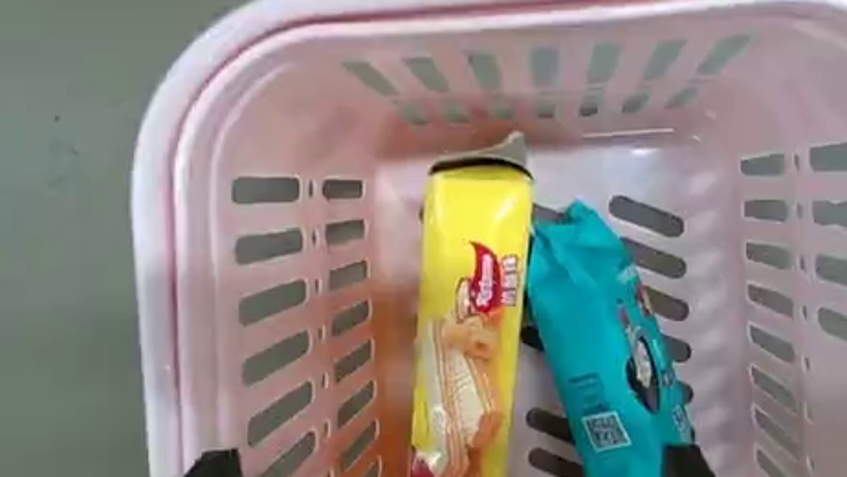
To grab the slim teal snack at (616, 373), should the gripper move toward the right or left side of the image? Right.
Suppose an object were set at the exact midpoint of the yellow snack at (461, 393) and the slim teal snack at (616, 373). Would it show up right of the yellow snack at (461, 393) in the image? Yes.
